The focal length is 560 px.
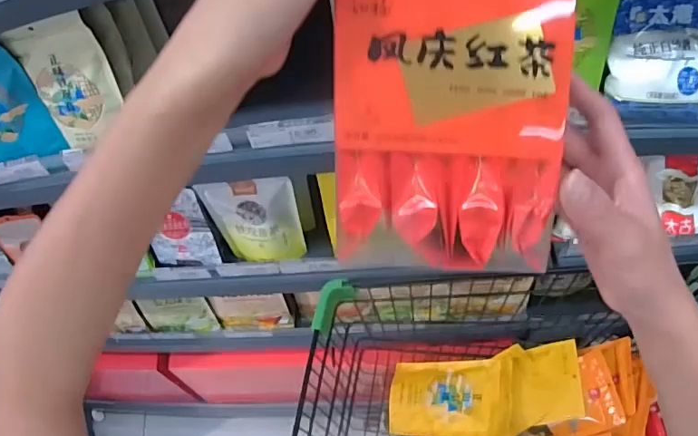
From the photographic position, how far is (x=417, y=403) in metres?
0.932

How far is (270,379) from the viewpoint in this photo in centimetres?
114.7

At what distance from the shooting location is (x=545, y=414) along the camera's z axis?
85.6 centimetres

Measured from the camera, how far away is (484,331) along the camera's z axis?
3.088 ft

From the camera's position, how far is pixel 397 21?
0.222 metres

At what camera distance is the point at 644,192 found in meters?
0.259

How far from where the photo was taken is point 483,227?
0.257 metres

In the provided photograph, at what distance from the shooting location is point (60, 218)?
0.231m

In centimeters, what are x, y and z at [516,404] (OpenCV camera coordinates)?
(27.9, 31.1, 86.9)

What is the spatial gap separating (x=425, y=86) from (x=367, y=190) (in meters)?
0.056

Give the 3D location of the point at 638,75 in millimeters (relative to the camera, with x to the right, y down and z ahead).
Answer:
(318, -162, 544)

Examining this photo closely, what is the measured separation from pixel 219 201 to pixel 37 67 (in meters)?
0.328

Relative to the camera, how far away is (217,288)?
0.922 meters

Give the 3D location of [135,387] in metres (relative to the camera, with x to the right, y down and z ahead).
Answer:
(-0.633, 0.489, 1.503)

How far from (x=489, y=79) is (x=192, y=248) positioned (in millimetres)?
702
